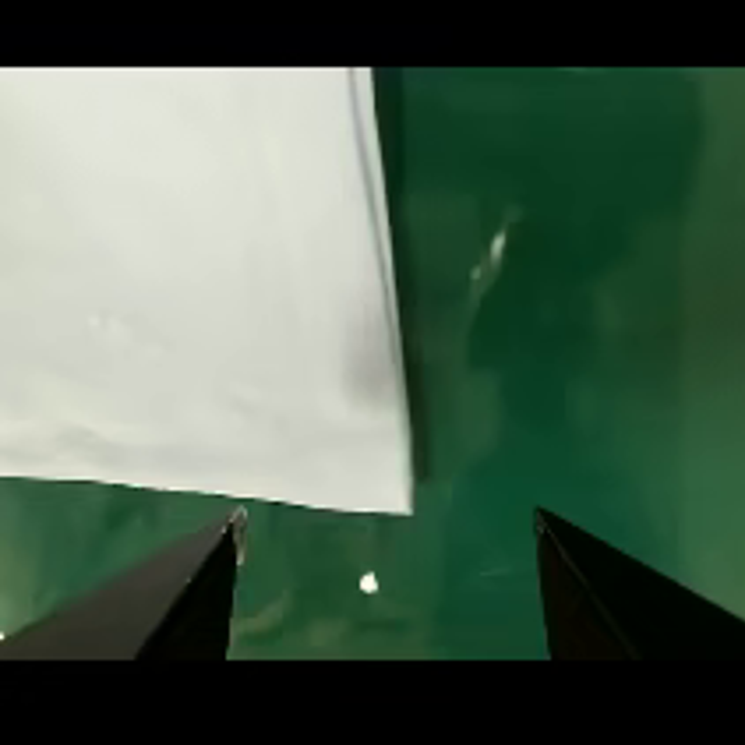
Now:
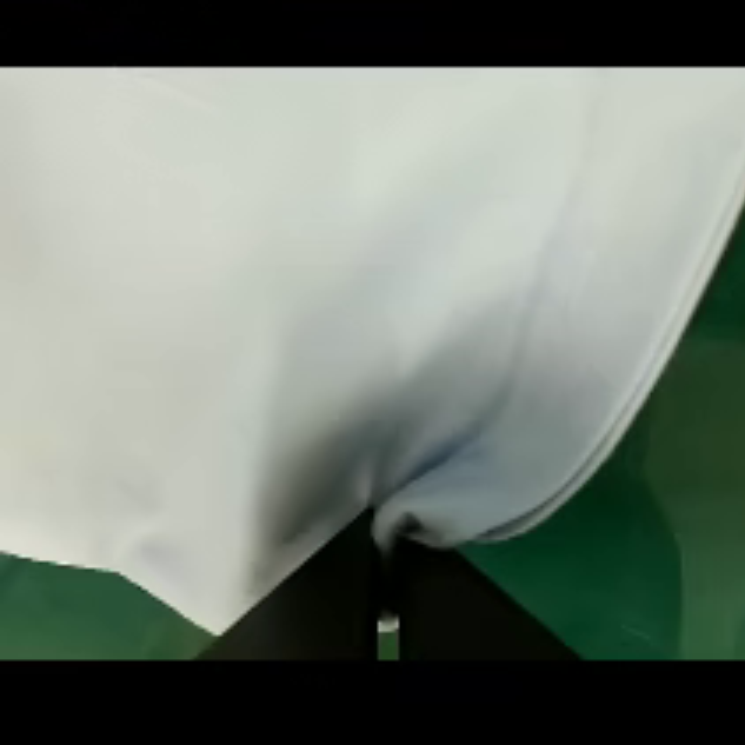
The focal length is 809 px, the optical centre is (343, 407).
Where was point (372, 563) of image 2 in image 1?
on the gripper
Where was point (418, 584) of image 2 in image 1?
on the gripper
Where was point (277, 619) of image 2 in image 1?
on the gripper
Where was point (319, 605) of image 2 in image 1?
on the gripper
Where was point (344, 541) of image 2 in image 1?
on the gripper
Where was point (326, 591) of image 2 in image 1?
on the gripper
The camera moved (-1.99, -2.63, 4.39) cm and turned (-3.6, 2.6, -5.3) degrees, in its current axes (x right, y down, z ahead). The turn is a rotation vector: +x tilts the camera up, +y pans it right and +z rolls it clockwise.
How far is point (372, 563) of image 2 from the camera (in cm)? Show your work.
Same point in image 1: it moves with the camera, so can't triangulate
Depth by eye ≈ 14.2 cm
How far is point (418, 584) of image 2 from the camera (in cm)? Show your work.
Same point in image 1: it moves with the camera, so can't triangulate
Depth by eye ≈ 12.8 cm
